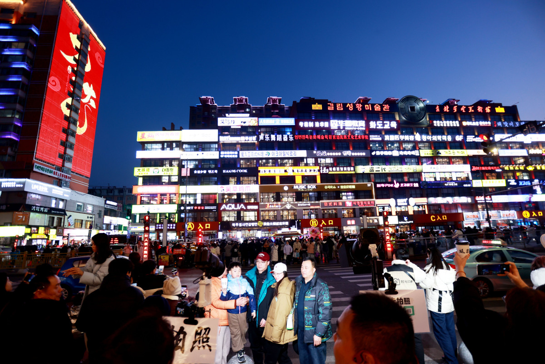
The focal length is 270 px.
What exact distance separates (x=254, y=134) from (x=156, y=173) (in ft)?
72.6

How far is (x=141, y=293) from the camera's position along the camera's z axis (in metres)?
3.42

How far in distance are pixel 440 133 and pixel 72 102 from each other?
7860 centimetres

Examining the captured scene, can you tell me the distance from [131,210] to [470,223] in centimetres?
6957

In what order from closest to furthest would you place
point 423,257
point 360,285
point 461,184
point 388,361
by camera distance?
point 388,361, point 360,285, point 423,257, point 461,184

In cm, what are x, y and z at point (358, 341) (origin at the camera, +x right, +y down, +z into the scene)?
(43, 79, 133)

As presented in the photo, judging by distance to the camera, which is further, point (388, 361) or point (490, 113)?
point (490, 113)

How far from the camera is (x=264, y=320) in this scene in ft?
15.1

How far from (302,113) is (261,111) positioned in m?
15.1

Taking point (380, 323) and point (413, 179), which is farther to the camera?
point (413, 179)

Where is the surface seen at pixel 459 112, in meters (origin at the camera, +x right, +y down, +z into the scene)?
(44.68, -16.52, 63.75)

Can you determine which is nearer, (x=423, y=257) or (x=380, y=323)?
(x=380, y=323)

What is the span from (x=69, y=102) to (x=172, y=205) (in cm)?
2698

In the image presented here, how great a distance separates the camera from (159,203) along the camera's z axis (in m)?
54.1

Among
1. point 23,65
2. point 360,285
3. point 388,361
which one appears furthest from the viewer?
point 23,65

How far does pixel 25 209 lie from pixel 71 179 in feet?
45.6

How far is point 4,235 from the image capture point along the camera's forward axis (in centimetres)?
3722

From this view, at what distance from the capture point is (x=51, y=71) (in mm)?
45906

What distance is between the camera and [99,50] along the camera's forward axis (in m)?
61.2

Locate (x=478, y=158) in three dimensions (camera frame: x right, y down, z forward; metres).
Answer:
(47.59, -5.50, 61.62)

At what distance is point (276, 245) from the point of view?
67.2 ft

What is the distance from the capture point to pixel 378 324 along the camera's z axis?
131 cm

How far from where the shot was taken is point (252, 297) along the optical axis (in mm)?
4984
